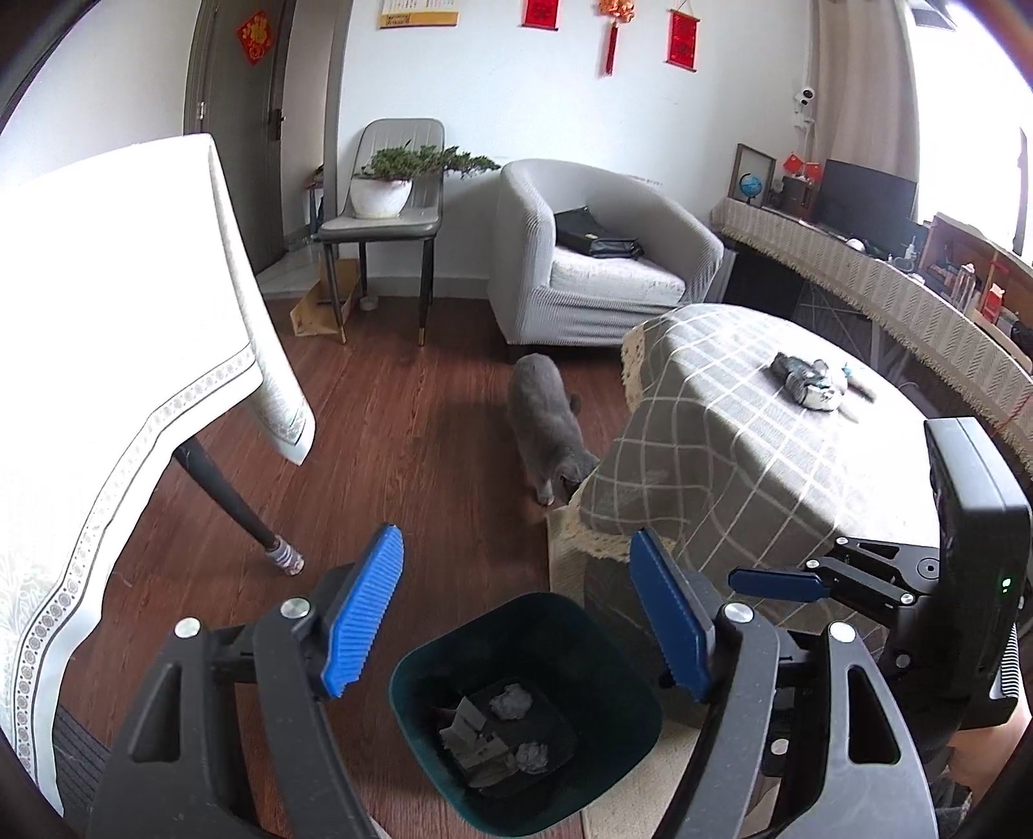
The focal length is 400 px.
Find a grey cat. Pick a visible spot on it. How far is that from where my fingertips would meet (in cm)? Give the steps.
Where the fingertips would meet: pixel (512, 531), depth ≈ 13.1 cm
Grey cat: pixel (543, 421), depth ≈ 85.2 cm
Ahead = object depth - fingertip depth = 85.2 - 13.1 = 72.1 cm
Right of the fingertips ≈ 6.4 cm
Down from the fingertips ≈ -4.9 cm
Total distance = sqrt(ahead^2 + right^2 + down^2) = sqrt(72.1^2 + 6.4^2 + (-4.9)^2) = 72.5 cm
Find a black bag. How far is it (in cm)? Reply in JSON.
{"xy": [579, 231], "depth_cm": 125.4}
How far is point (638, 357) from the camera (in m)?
0.430
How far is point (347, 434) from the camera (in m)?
0.961
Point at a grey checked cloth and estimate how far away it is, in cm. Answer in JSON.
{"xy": [740, 476], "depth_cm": 24.0}
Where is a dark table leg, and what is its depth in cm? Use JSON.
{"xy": [192, 455], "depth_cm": 39.0}
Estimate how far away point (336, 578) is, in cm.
8.6
